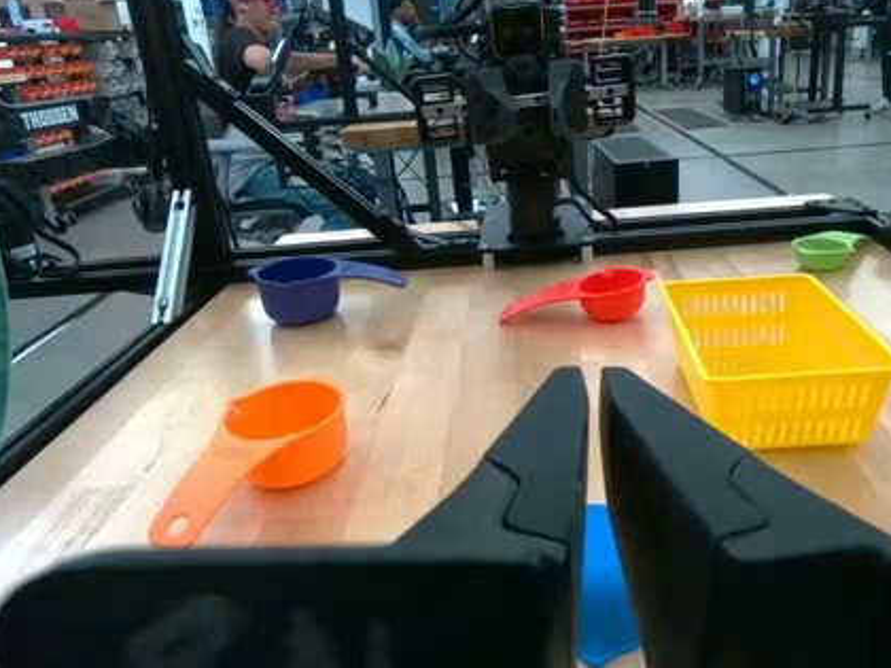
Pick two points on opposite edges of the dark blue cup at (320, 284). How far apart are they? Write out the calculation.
Real size ≈ 11.0 cm
Edges: (262, 301), (381, 267)
Size in pixels = √((381 − 262)² + (301 − 267)²) = 124 px
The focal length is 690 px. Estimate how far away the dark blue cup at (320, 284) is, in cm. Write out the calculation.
Depth = focal length × real size / size in pixels = 690 × 11.0 / 124 = 61.2 cm
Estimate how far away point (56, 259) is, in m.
0.809
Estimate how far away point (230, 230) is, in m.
0.756
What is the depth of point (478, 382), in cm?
50.3
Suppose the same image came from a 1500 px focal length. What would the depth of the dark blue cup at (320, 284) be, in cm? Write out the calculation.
Depth = focal length × real size / size in pixels = 1500 × 11.0 / 124 = 133.1 cm
